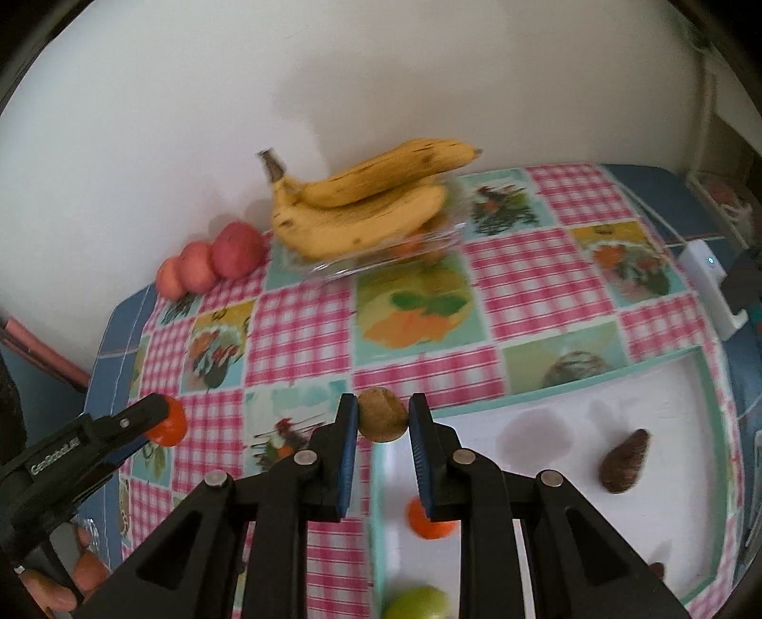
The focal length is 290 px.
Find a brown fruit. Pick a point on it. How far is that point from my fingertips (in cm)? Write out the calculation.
Where the fingertips would meet: at (382, 407), depth ~ 12.9 cm
Brown fruit: at (382, 414), depth ~ 11.3 cm
Ahead = object depth - fingertip depth = 11.3 - 12.9 = -1.6 cm
Right of the fingertips ~ 0.0 cm
Down from the fingertips ~ -0.2 cm
Total distance = sqrt(ahead**2 + right**2 + down**2) = sqrt((-1.6)**2 + 0.0**2 + (-0.2)**2) = 1.6 cm
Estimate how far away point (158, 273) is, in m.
0.375
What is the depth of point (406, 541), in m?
0.171
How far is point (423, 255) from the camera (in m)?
0.271
